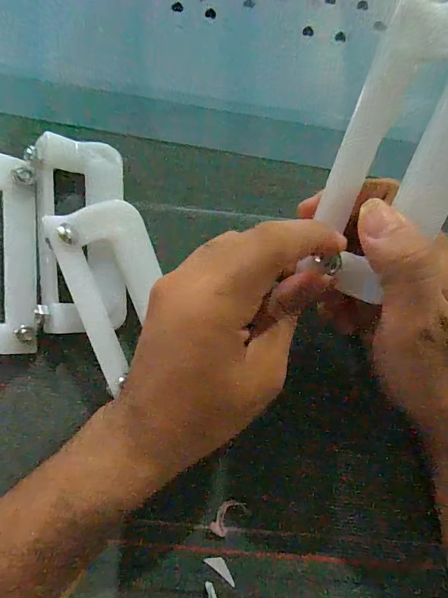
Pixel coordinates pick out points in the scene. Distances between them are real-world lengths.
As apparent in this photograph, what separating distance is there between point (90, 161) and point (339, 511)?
11.59 inches

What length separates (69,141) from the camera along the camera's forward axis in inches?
9.95

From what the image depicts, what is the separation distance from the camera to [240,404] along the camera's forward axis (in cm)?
18.3

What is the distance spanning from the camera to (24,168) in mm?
251

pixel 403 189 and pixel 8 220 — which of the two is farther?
pixel 8 220

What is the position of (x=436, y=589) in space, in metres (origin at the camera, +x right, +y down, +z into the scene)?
(0.143, 0.194, 0.213)

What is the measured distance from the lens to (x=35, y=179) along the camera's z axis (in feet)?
0.832

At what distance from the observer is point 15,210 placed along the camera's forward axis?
253 millimetres

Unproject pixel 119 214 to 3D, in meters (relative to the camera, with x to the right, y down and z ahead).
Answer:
(-0.065, -0.050, 0.247)

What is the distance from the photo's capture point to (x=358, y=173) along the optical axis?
0.621 feet

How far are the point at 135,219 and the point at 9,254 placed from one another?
0.085 metres

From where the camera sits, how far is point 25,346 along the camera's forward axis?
0.249 m

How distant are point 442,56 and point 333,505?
0.876ft

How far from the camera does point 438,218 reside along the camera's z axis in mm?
172

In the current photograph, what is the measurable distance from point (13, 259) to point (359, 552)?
312 millimetres

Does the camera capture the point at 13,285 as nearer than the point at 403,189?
No

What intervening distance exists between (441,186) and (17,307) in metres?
0.251

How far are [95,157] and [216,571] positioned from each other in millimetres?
290

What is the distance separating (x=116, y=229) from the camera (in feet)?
0.811

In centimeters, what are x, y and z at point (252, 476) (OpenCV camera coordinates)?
(2.1, 13.0, 25.0)
